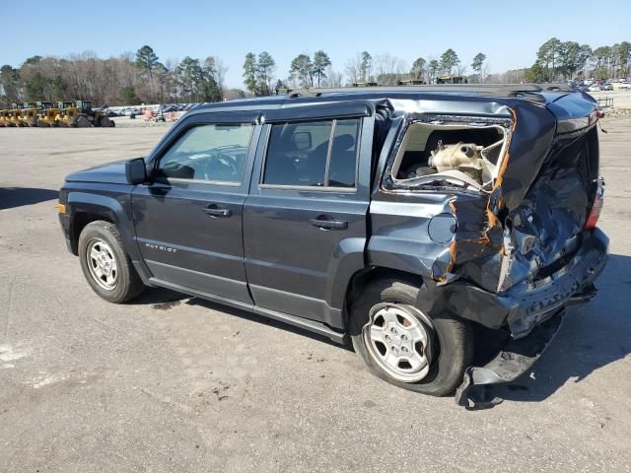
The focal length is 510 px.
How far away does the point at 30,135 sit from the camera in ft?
122

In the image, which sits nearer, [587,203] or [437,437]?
[437,437]

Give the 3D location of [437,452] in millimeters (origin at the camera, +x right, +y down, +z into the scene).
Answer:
(664, 1180, 2762)

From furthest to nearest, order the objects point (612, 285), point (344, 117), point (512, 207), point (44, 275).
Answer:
point (44, 275), point (612, 285), point (344, 117), point (512, 207)

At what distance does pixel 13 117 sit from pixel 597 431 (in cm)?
6269

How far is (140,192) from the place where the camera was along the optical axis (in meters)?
4.40

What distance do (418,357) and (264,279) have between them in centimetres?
125

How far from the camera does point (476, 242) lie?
9.01 ft

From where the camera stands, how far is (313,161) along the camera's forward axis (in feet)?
11.6

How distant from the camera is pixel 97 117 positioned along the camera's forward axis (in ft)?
156

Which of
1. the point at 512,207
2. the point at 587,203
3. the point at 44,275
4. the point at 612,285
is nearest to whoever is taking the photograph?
the point at 512,207

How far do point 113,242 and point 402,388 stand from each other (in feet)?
9.90

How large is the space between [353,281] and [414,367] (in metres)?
0.67

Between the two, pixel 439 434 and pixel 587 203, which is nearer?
pixel 439 434

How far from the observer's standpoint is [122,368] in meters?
3.79

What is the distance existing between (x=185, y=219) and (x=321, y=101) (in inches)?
57.8

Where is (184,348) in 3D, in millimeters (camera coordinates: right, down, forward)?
(-1051, 900, 4074)

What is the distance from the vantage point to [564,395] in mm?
3221

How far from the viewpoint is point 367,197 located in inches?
126

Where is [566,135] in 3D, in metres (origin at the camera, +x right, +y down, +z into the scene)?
(1.48, -0.60, 2.98)

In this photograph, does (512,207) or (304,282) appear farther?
(304,282)

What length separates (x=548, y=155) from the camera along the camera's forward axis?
296 cm

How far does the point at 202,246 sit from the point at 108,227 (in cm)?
135
